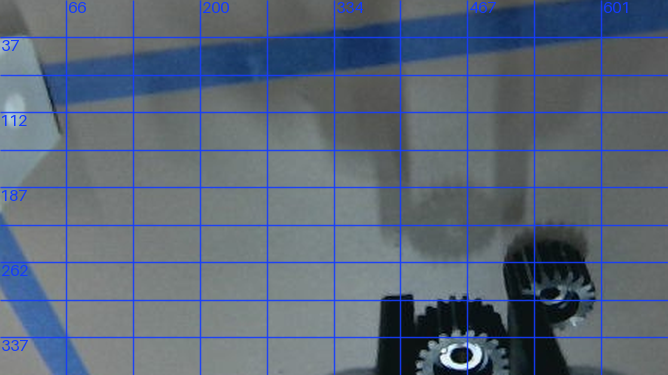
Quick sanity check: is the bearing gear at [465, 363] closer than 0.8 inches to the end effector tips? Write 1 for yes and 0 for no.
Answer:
1
